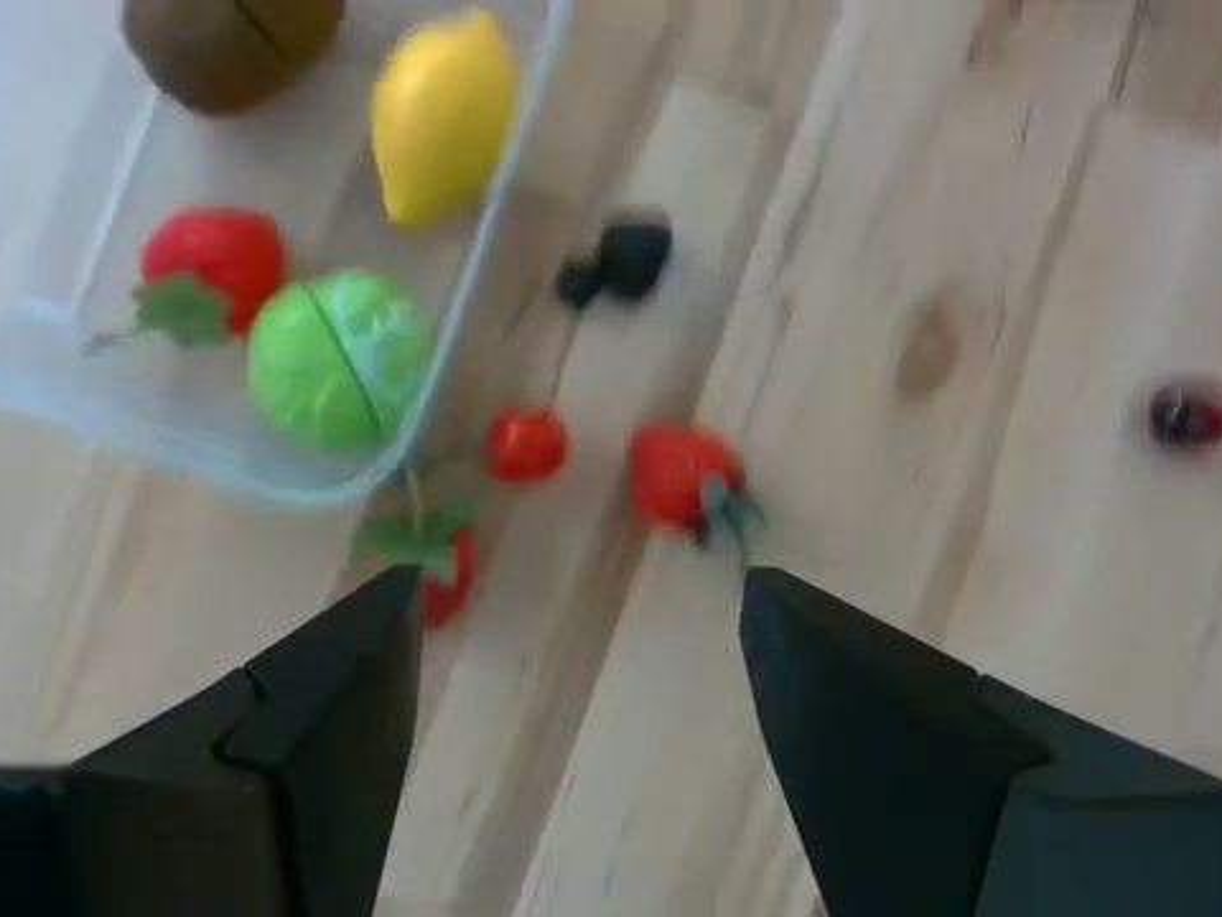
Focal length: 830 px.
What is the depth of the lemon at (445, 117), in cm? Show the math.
True size ≈ 4.2 cm
Edges: (372, 139), (517, 97)
Apparent size = √((517 − 372)² + (139 − 97)²) = 151 px
Distance from the camera = focal length × true size ÷ apparent size = 830 × 4.2 ÷ 151 = 23.1 cm
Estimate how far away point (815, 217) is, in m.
0.27
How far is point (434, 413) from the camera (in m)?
0.26
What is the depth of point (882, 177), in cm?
26.6
